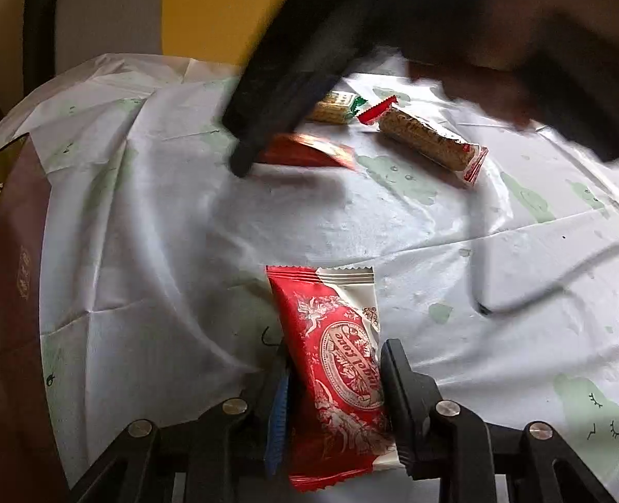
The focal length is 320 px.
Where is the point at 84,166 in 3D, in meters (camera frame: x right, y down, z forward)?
(-0.200, -0.075, 0.222)

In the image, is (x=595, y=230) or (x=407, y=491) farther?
(x=595, y=230)

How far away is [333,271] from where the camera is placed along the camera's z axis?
13.7 cm

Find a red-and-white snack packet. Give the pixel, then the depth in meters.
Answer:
(342, 367), 0.099 meters

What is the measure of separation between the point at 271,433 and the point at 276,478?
0.123ft

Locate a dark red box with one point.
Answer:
(5,315)

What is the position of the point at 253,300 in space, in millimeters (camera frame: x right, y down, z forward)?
(-25, 22, 140)

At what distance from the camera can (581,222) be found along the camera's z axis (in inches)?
8.39

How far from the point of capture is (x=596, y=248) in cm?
18.9

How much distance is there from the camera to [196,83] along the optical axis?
353 millimetres

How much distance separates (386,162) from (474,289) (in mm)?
128

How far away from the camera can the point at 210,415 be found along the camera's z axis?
0.071 metres

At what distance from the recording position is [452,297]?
0.149 metres

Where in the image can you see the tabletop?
(166, 232)

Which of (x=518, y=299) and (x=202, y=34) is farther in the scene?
(x=202, y=34)

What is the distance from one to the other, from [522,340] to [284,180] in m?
0.172

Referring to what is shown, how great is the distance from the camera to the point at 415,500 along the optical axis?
82 mm

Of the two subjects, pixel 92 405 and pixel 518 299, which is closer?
pixel 92 405

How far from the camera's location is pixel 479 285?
0.155 metres

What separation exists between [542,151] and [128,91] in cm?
63.3
